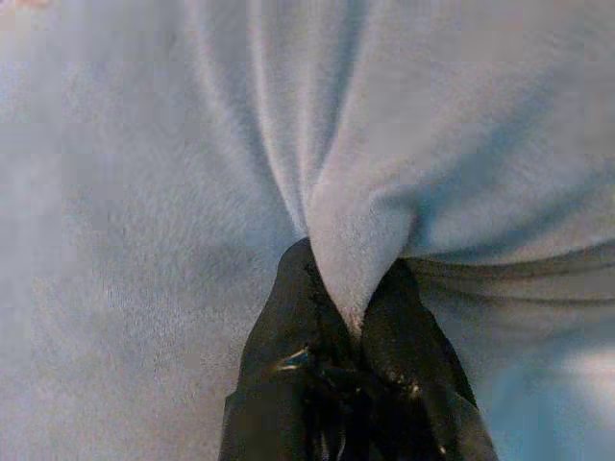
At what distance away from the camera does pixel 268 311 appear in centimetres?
6.7

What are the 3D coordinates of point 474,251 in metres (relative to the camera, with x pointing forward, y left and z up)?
(0.073, -0.031, -0.005)

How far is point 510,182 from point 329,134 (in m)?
0.035

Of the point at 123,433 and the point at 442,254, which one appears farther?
the point at 123,433

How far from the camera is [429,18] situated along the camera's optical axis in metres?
0.067

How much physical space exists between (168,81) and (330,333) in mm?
73

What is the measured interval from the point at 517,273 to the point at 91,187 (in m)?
0.106

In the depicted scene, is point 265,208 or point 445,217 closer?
point 445,217

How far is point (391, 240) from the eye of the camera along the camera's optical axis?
6.7cm

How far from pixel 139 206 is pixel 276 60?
4.8 cm

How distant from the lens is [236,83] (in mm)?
91

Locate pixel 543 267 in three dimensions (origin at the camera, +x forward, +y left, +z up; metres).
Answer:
(0.086, -0.052, -0.009)

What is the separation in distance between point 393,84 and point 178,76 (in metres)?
0.053

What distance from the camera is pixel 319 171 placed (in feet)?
0.262

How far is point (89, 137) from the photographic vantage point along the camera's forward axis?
0.100 meters

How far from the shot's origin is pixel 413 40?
7.0 cm

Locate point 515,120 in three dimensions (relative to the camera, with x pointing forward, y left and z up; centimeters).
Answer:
(6.3, -3.4, 1.7)

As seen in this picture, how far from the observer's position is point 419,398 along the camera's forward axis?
57mm

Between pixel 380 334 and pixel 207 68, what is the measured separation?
0.236 feet

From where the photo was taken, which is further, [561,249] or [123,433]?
[123,433]

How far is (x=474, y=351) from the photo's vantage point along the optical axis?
97 millimetres
